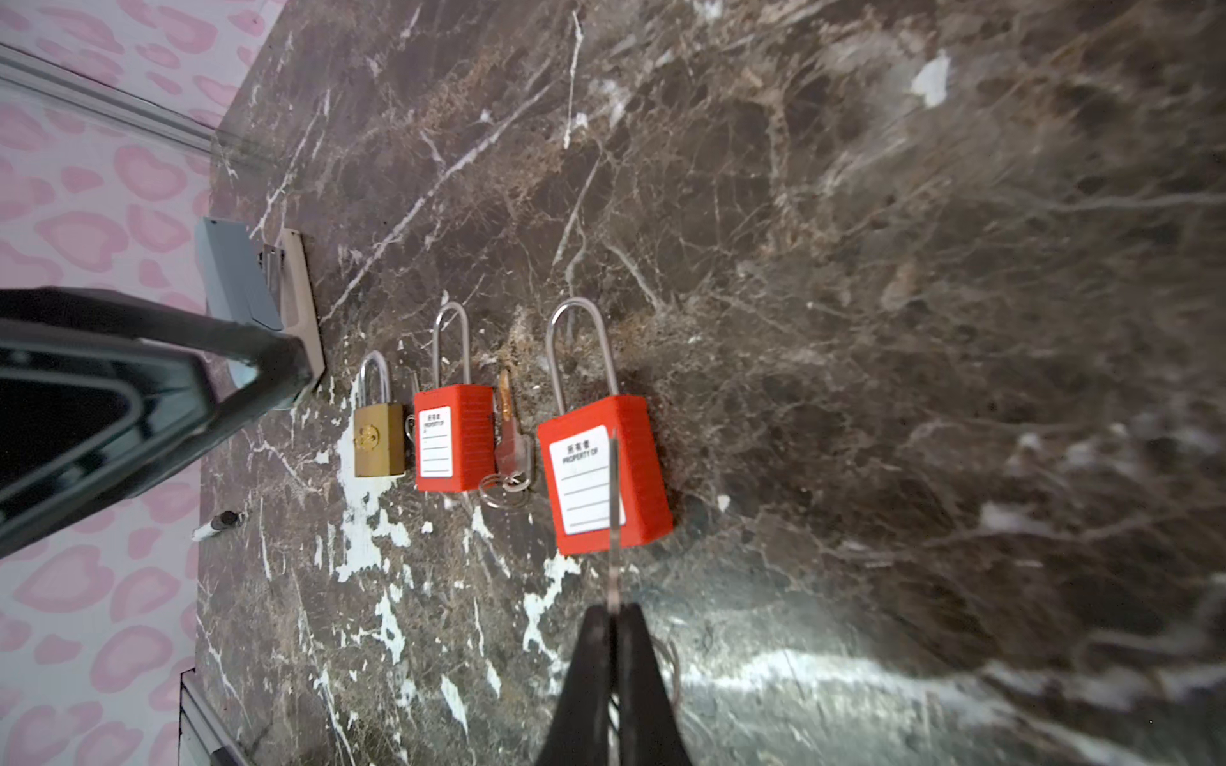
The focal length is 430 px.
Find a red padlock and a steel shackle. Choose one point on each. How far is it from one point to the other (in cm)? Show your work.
Red padlock: at (572, 437), depth ≈ 15.0 cm
Steel shackle: at (585, 304), depth ≈ 17.3 cm
Offset across the image ≈ 4.7 cm
Depth offset = 17.3 − 15.0 = 2.3 cm
Straight-line distance = √(offset across the image² + depth offset²) = √(4.7² + 2.3²) = 5.2 cm
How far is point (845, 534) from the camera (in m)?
0.116
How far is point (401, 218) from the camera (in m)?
0.270
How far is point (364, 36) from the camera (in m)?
0.316
